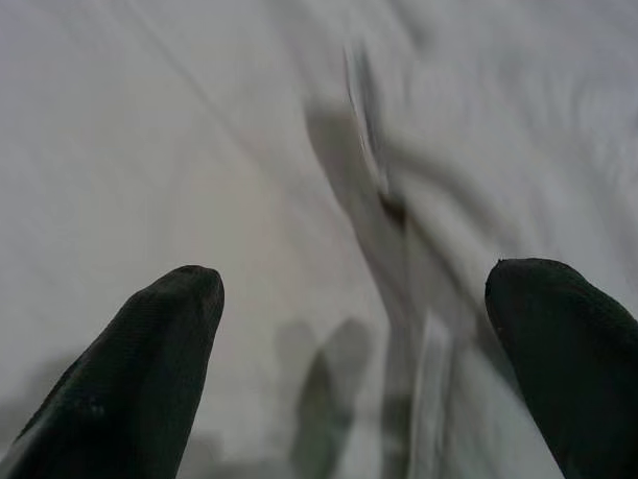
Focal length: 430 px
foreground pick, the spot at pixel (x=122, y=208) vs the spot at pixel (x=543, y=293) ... The spot at pixel (x=543, y=293)
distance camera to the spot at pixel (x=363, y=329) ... 15.3 cm
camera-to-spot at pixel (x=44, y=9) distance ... 16.1 cm
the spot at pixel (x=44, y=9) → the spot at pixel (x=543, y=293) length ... 19.3 cm
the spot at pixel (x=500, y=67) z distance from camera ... 19.3 cm
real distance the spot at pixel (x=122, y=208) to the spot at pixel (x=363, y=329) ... 9.5 cm
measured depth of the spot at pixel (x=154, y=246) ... 14.7 cm
